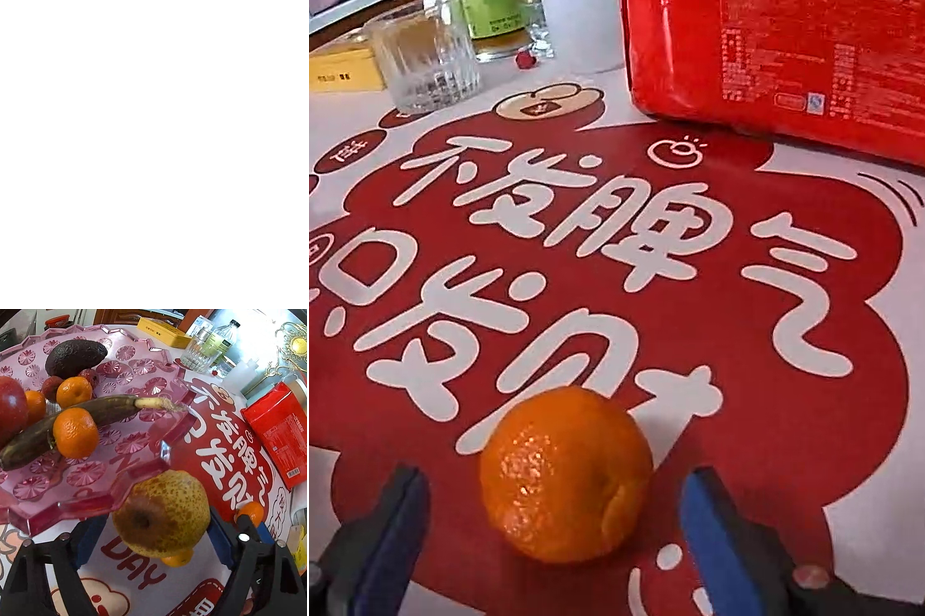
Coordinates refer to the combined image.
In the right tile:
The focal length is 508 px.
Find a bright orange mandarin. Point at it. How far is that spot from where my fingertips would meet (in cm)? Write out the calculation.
Where the fingertips would meet: pixel (559, 482), depth ≈ 12.9 cm
Bright orange mandarin: pixel (566, 474), depth ≈ 11.2 cm
Forward = object depth − fingertip depth = 11.2 − 12.9 = -1.7 cm
Right of the fingertips ≈ 0.1 cm
Down from the fingertips ≈ -0.7 cm
Total distance = √(forward² + right² + down²) = √((-1.7)² + 0.1² + (-0.7)²) = 1.8 cm
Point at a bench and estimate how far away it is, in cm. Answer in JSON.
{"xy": [720, 172], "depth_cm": 24.5}
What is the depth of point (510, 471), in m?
0.116
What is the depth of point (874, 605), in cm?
6.8
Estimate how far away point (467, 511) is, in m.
0.151
